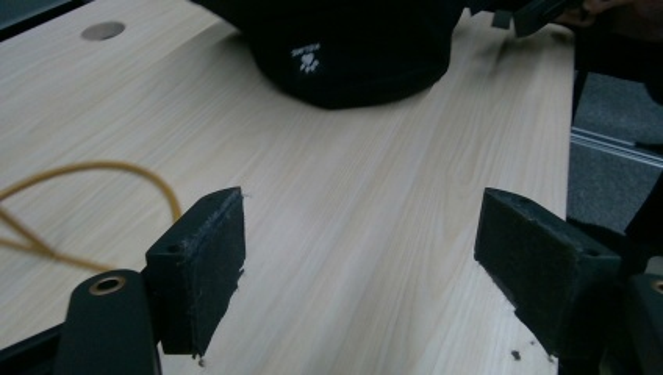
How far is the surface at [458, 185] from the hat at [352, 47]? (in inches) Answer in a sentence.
The segment joining the surface at [458, 185] and the hat at [352, 47] has a length of 5.6 in.

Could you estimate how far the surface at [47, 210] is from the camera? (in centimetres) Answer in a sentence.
From the viewpoint of this photo, the surface at [47, 210] is 24.0 cm away.

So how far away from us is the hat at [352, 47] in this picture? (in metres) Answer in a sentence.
The hat at [352, 47] has a depth from the camera of 0.284 m.

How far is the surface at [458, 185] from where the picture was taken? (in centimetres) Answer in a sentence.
Measured from the camera, the surface at [458, 185] is 25.5 cm away.

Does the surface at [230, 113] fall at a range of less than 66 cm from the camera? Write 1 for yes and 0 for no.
1

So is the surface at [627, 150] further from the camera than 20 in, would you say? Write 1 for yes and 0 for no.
1

